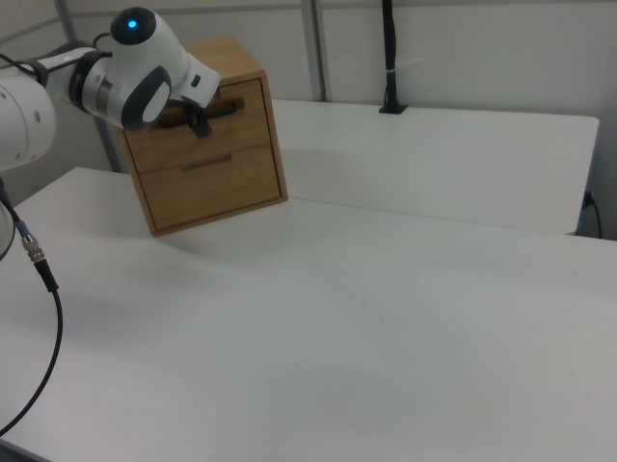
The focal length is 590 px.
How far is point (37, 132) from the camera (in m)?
0.71
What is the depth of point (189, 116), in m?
1.14
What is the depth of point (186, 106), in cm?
109.1
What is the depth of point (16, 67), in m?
0.80
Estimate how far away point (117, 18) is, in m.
0.88
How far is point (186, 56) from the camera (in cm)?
98.9
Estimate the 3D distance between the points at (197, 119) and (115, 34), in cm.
25.7
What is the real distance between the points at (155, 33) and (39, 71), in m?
0.18
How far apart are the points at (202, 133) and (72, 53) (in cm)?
29.9
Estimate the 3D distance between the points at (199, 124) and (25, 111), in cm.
43.9
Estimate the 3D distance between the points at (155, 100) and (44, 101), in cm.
22.1
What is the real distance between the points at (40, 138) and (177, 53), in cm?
30.5
